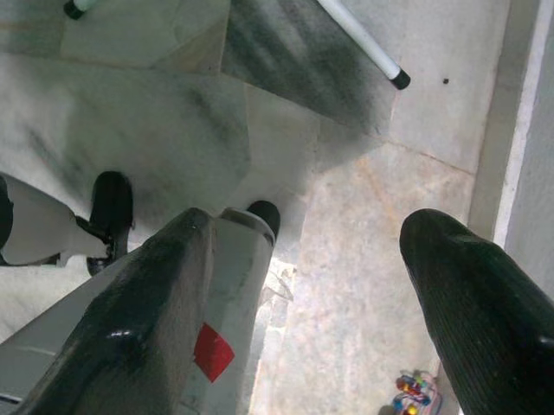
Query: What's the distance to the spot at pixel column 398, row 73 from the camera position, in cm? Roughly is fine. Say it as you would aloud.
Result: Sixty centimetres.
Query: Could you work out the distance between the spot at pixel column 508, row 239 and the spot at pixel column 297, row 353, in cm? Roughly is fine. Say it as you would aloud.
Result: Forty-one centimetres.
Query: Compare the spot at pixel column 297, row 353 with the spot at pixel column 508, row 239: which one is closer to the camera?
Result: The spot at pixel column 508, row 239.
